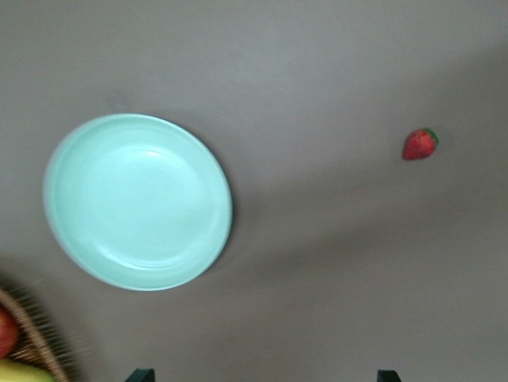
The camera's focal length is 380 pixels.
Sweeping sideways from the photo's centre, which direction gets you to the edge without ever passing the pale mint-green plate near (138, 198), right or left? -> right
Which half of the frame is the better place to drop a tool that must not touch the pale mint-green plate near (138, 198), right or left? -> right
